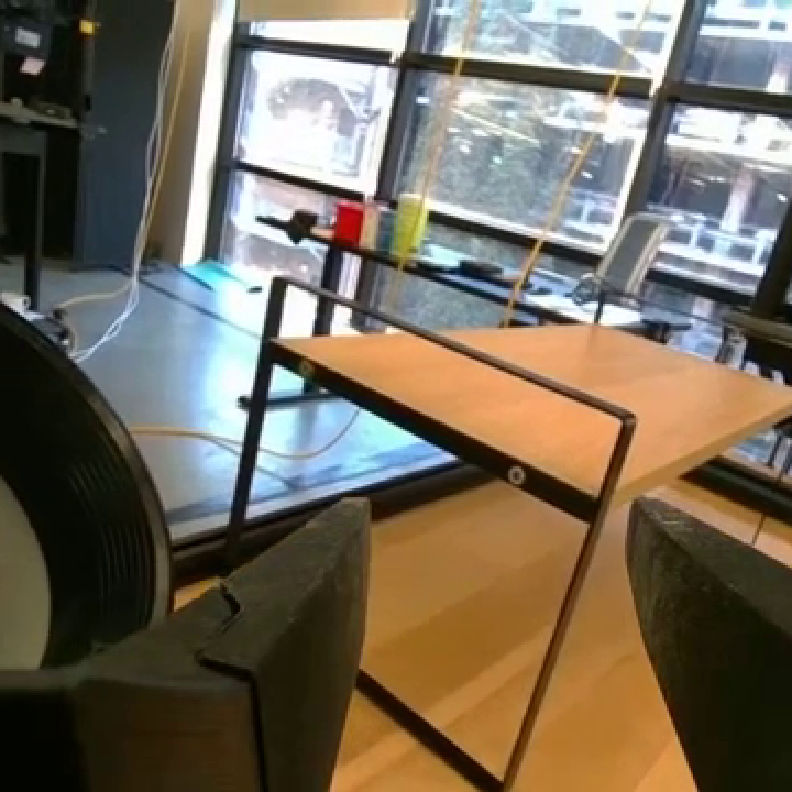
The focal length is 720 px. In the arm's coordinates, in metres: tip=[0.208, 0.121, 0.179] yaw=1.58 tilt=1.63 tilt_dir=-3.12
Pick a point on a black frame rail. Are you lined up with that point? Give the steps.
Black frame rail: pixel (584, 504)
Going straight down, the gripper lands: below the image
Error right in the image ≈ 0.063 m
Error up in the image ≈ 0.141 m
Image right, in the arm's axes = (cos(yaw), sin(yaw)) = (cos(1.58), sin(1.58)) = (-0.009, 1.000)
Image up, in the arm's axes = (-sin(yaw), cos(yaw)) = (-1.000, -0.009)
Move = error right * image right + error up * image up = 0.063 * (-0.009, 1.000) + 0.141 * (-1.000, -0.009) = (-0.142, 0.062) m
Goal = tip + move = (0.208, 0.121) + (-0.142, 0.062) = (0.066, 0.183) m
Distance to move = sqrt((-0.142)^2 + 0.062^2) = 0.155 m
Lined up (within 0.02 m)? 0.155 >= 0.02, so no
